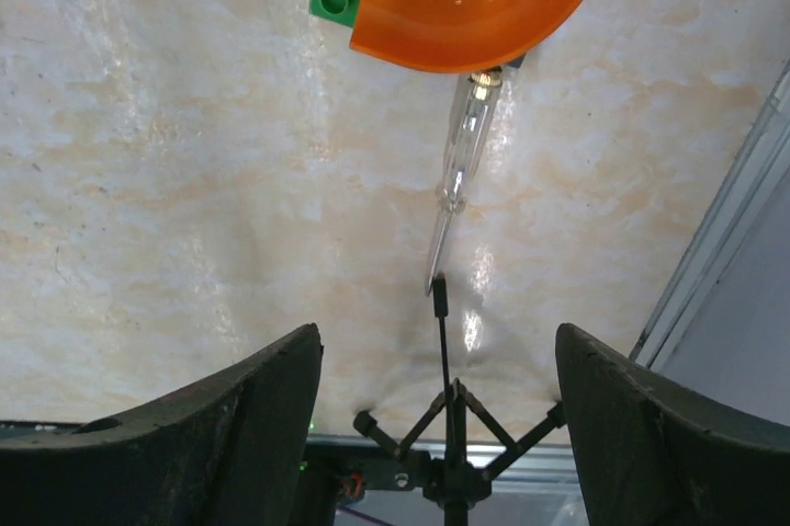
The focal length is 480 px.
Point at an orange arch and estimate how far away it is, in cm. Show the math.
Pixel: (431, 35)
Endpoints: (352, 36), (546, 36)
Apparent size = 546 - 352 = 194 px
Actual size ≈ 6.0 cm
Distance from the camera = focal length × actual size / apparent size = 480 × 6.0 / 194 = 14.8 cm
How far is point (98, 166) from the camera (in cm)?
23.2
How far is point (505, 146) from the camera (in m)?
0.22
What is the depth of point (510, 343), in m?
0.33
